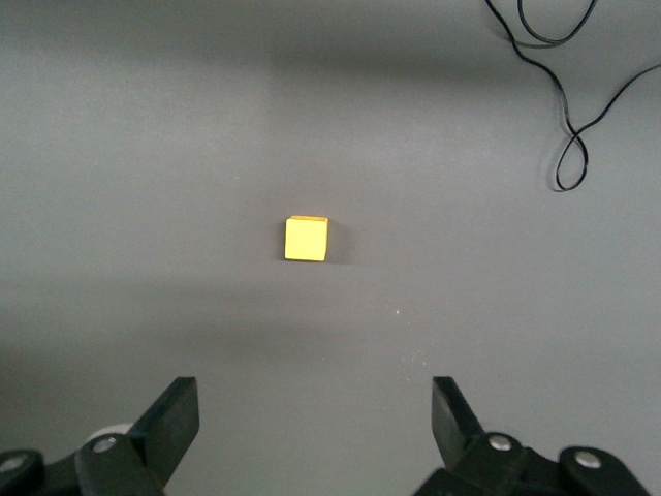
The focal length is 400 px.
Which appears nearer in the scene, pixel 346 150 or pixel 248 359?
pixel 346 150

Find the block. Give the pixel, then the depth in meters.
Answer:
[307, 238], 0.497 meters

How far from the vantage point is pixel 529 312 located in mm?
558

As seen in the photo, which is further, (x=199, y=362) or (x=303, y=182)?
(x=199, y=362)

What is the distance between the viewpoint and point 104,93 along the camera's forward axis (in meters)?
0.516

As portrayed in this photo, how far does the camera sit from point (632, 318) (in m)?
0.557

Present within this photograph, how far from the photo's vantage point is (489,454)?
100 mm

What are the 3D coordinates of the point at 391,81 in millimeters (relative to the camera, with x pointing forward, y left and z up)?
(511, -75, 216)

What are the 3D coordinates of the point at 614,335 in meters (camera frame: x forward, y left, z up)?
(0.562, -0.399, -0.122)

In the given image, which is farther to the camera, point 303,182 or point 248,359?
point 248,359

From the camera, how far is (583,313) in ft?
1.827

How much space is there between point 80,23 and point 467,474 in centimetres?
63.9

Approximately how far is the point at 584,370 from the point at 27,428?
0.825 metres

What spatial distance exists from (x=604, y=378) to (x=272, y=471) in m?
0.509

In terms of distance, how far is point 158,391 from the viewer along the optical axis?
1.910 feet

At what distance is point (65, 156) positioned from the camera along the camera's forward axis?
529mm

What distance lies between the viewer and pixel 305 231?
1.627 feet

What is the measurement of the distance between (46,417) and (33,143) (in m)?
0.399
